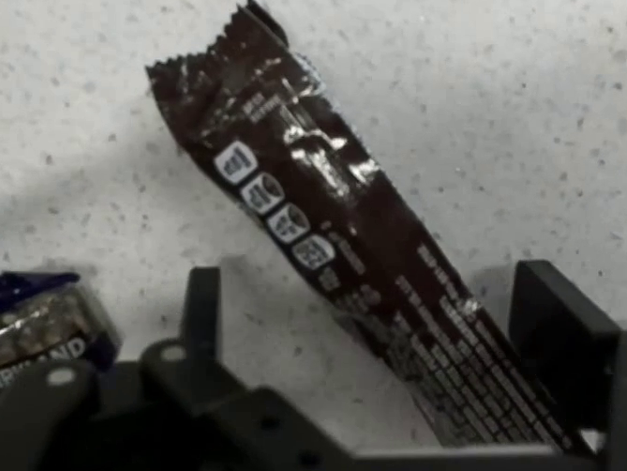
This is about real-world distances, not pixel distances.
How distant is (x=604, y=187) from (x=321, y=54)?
7.4cm

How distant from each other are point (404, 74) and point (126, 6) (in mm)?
67

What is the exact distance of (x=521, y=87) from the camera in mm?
163

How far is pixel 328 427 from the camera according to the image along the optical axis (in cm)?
19.4

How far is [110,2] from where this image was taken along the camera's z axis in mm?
157

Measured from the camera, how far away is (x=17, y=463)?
3.56 inches

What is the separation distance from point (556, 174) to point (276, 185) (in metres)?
0.07

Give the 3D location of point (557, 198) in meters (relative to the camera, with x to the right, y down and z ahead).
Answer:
(0.058, -0.009, 0.172)

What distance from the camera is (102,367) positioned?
177mm

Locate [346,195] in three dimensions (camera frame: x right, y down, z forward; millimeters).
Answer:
(6, -8, 143)

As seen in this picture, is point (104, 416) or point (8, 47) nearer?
point (104, 416)

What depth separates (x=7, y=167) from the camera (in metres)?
0.17

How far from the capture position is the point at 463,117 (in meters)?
0.17

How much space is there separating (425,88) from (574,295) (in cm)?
5.6

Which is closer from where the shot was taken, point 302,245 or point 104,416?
point 104,416

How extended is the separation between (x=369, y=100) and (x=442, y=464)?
92 millimetres

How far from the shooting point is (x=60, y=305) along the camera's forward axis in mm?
170

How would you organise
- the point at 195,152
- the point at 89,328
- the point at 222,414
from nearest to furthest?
the point at 222,414 < the point at 195,152 < the point at 89,328

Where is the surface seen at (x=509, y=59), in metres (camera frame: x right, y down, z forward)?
(0.044, -0.040, 0.161)

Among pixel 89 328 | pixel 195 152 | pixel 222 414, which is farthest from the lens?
pixel 89 328

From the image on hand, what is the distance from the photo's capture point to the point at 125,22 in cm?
15.9

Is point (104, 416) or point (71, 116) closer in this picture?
point (104, 416)
